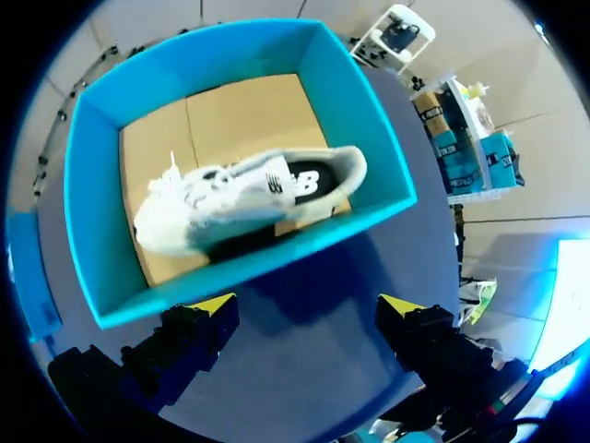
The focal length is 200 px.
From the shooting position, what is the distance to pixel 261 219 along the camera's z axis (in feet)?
0.576

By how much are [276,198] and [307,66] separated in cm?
26.0

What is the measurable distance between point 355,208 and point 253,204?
18.0 centimetres

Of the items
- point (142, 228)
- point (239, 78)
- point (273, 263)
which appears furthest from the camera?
point (239, 78)

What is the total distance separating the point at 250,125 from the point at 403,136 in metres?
0.334

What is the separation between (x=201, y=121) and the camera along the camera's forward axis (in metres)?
0.240

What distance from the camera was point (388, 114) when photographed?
0.366 meters

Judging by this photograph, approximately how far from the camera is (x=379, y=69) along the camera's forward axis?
37.2 centimetres

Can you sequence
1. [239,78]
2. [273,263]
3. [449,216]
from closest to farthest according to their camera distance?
[273,263]
[239,78]
[449,216]

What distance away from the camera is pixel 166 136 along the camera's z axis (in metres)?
0.221

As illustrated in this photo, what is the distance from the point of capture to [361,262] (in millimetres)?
329

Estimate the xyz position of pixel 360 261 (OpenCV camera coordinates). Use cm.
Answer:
(9.2, 6.1, 32.9)

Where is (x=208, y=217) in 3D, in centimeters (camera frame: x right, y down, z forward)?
(-9.1, -0.9, 16.1)

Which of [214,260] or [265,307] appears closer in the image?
[214,260]

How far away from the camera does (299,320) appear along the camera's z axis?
0.292m

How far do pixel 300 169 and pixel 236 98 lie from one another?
17.8 cm

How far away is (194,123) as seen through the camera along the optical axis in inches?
9.32

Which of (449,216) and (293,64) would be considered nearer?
(293,64)

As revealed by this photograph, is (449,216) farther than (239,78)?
Yes

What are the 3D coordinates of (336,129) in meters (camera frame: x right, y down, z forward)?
(0.043, -0.147, 0.266)

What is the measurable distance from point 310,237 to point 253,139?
0.625ft

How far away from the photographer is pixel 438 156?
1.028 m

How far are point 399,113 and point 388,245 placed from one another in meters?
0.322
